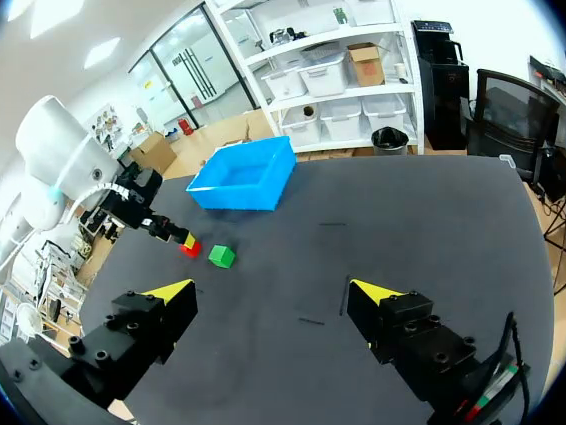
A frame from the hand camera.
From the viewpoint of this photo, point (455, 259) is 21.2 cm away.
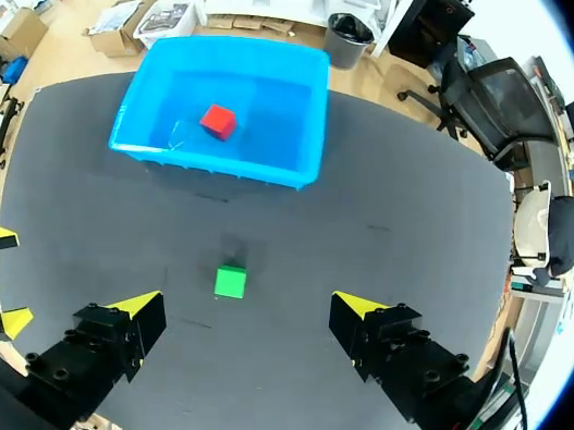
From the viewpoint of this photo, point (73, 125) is 24.2 cm away.
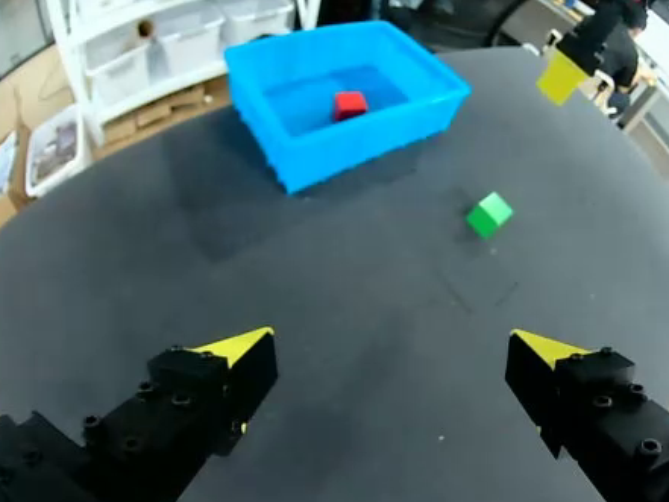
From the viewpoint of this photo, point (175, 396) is 6.9 cm away.
